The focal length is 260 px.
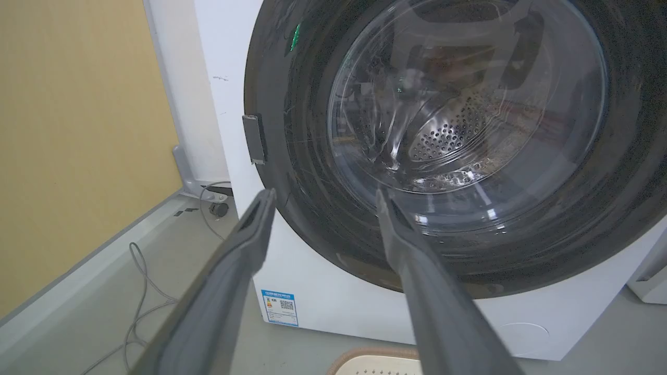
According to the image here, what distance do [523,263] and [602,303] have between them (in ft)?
0.669

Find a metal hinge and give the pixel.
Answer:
(256, 137)

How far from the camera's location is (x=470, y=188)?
0.371 metres

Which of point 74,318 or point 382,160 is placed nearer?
point 382,160

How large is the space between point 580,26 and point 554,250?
0.259 m

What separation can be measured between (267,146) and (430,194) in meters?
0.248

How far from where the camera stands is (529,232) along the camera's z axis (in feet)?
1.073

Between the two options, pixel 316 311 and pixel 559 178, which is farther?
pixel 316 311

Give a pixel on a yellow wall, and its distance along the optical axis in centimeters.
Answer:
[78, 129], 65.1 centimeters

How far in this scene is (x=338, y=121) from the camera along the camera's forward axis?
1.119 ft

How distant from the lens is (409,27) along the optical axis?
280 millimetres

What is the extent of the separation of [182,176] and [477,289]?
104.4 centimetres

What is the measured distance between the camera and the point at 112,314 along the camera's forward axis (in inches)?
24.72

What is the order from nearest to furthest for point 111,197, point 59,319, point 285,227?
point 285,227 < point 59,319 < point 111,197

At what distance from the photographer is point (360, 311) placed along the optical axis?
482 mm

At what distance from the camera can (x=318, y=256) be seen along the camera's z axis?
0.434 m

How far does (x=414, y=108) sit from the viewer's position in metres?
0.339

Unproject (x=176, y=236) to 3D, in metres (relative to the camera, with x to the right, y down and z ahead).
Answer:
(-0.544, 0.202, 0.891)

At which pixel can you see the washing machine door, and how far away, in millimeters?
[447,172], 374 millimeters

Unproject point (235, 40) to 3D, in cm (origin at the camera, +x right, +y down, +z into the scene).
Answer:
(-11.0, -16.3, 29.4)
